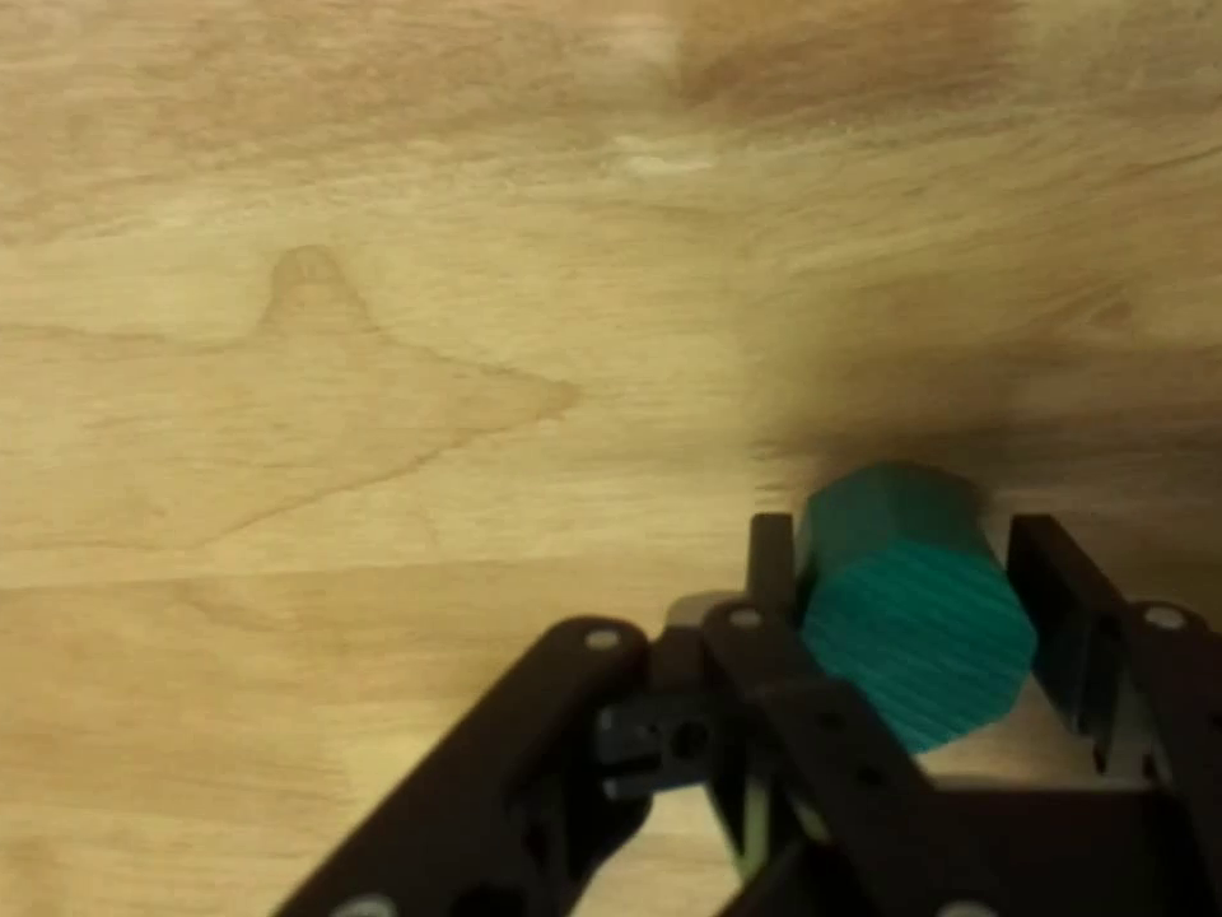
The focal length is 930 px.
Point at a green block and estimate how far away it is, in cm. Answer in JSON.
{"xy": [919, 642], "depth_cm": 14.5}
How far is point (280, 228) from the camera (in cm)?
18.3
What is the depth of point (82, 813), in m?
0.249
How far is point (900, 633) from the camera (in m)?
0.145
